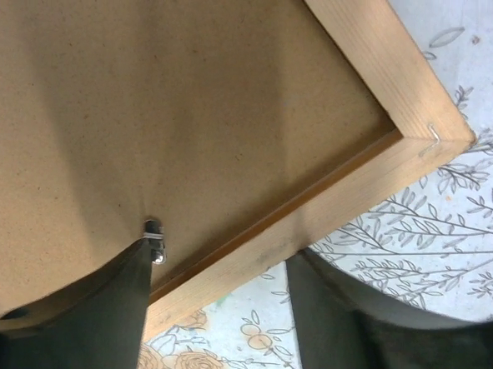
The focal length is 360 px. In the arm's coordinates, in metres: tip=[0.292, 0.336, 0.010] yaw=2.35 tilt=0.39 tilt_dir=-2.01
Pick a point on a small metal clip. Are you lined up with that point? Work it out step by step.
Small metal clip: at (152, 224)
Going straight down, the gripper lands at: (219, 248)
Offset right in the image ≈ -0.027 m
Offset up in the image ≈ 0.010 m
Image right, in the arm's axes = (cos(yaw), sin(yaw)) = (cos(2.35), sin(2.35)) = (-0.703, 0.711)
Image up, in the arm's axes = (-sin(yaw), cos(yaw)) = (-0.711, -0.703)
Move = offset right × image right + offset up × image up = -0.027 × (-0.703, 0.711) + 0.010 × (-0.711, -0.703) = (0.012, -0.026) m
Goal = tip + move = (0.292, 0.336) + (0.012, -0.026) = (0.304, 0.310) m
Length of the move = √(0.012² + (-0.026)²) = 0.029 m
Lined up (within 0.02 m)? 0.029 ≥ 0.02, so no
